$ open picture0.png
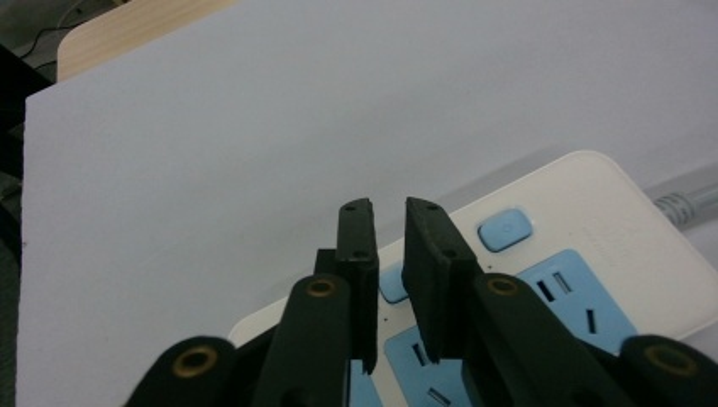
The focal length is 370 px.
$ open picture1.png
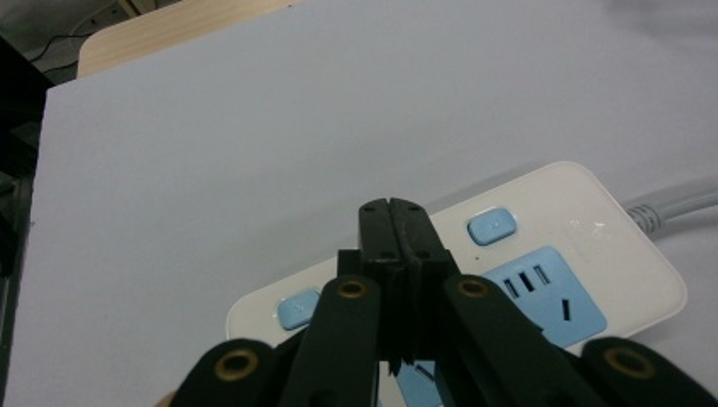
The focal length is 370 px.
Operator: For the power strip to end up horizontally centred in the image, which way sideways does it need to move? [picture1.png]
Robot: Left.
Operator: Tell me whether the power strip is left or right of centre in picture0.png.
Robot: Right.
